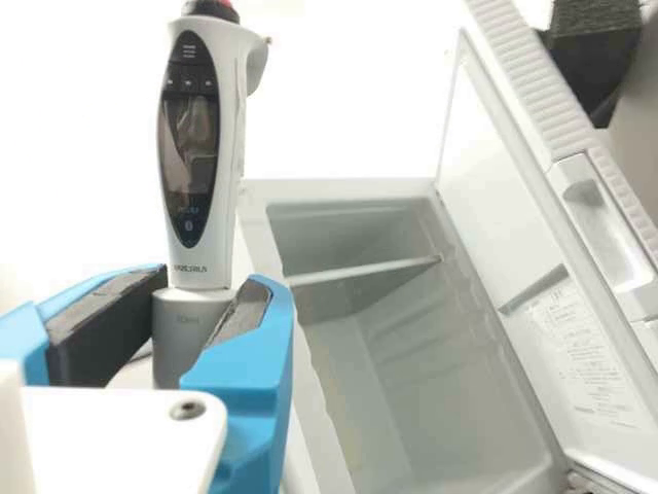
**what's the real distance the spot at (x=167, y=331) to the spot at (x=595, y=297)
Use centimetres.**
~28.5 centimetres.

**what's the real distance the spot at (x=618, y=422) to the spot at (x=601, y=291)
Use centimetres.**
~14.6 centimetres.

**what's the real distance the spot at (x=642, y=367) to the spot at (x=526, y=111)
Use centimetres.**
~18.1 centimetres.

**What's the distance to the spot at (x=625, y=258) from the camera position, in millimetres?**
~281 millimetres.

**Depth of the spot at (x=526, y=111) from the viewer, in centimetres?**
~30.4 centimetres.

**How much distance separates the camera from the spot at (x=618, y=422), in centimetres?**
~37.1 centimetres.

